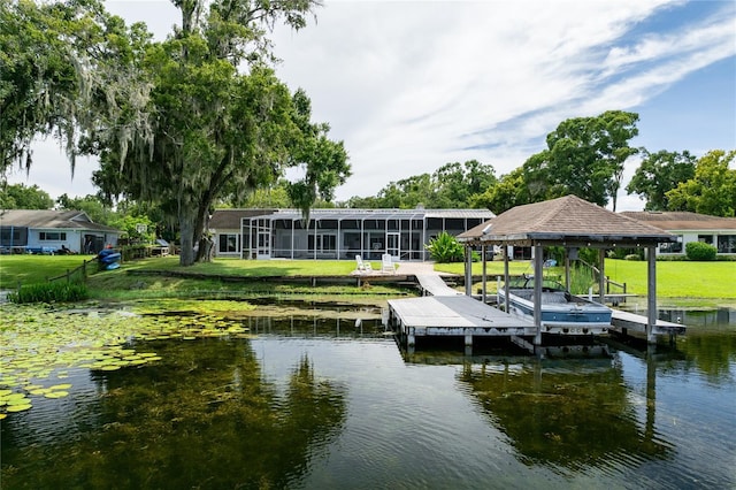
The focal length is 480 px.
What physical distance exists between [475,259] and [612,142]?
23.8m

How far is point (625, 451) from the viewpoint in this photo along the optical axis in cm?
535

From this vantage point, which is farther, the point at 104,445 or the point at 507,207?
the point at 507,207

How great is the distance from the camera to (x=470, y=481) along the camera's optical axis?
469cm

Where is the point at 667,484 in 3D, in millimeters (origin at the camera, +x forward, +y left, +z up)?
(4609, -2886, -2310)

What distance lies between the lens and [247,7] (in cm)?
2191

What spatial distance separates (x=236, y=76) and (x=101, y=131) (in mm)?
5791

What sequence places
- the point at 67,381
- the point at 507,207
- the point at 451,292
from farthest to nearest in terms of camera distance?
1. the point at 507,207
2. the point at 451,292
3. the point at 67,381

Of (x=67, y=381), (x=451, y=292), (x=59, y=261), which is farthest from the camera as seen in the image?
(x=59, y=261)

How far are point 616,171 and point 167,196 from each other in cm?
3612

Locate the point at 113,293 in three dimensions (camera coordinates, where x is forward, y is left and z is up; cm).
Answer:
(1909, 1017, -195)

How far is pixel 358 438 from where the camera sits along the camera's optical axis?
222 inches

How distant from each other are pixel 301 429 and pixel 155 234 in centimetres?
4874

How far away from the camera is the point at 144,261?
2844 centimetres

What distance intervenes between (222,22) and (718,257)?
3183cm

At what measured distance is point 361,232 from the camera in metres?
31.6

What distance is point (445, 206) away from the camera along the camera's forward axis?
52.8 meters

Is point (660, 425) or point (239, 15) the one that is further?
point (239, 15)

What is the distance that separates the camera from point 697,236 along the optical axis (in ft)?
104

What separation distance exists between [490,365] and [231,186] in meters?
19.1

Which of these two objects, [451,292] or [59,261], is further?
[59,261]

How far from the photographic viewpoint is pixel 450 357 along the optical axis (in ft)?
32.5

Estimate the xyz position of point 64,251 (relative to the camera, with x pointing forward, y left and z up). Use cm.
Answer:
(3697, 2341, -49)
